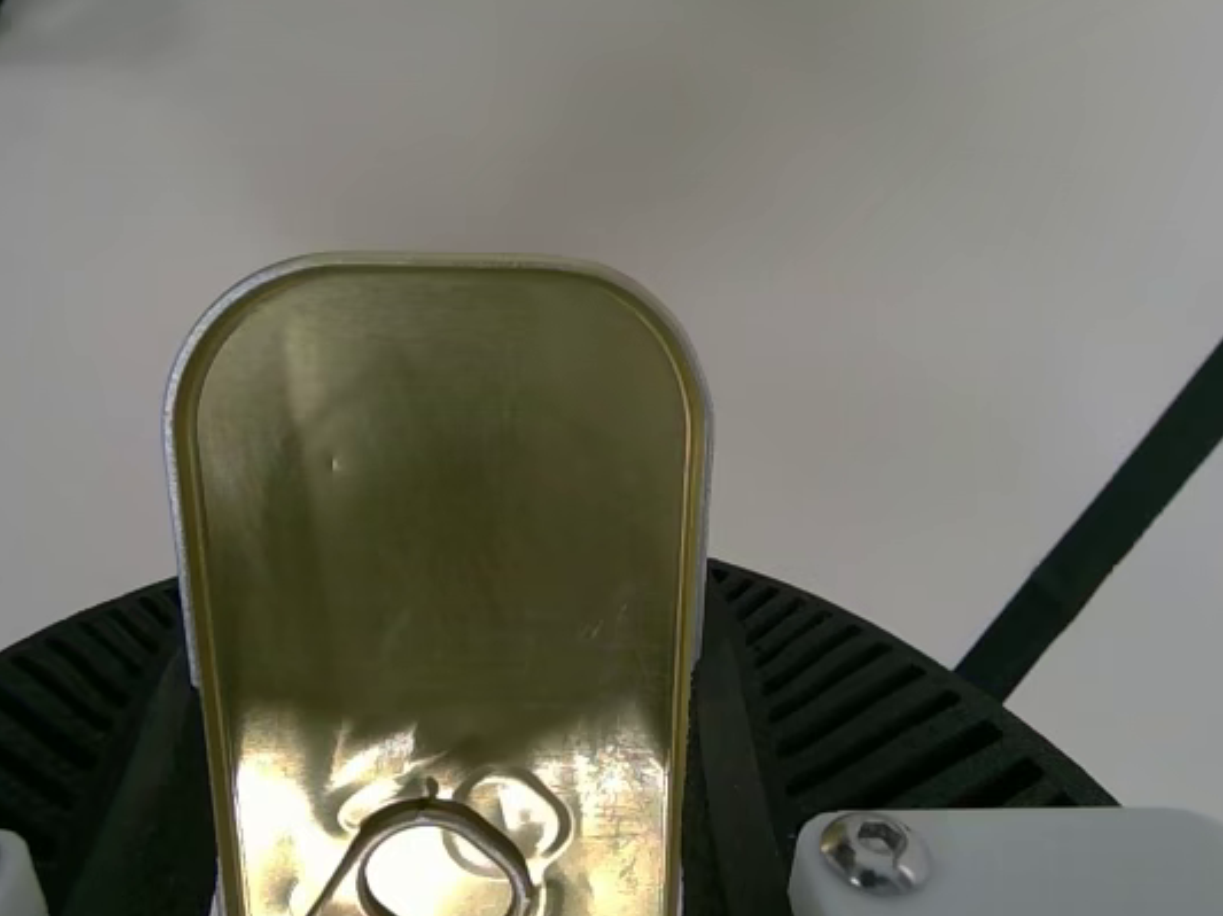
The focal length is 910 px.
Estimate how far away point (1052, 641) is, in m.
0.255
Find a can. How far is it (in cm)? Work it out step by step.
Location: (441, 458)
Opposite edges: (191, 664), (691, 664)
Span in the image = 691 - 191 = 500 px
True span ≈ 5.3 cm
Distance from the camera = focal length * true span / span in the image = 910 * 5.3 / 500 = 9.6 cm
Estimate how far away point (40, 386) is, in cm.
21.7
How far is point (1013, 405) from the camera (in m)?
0.248
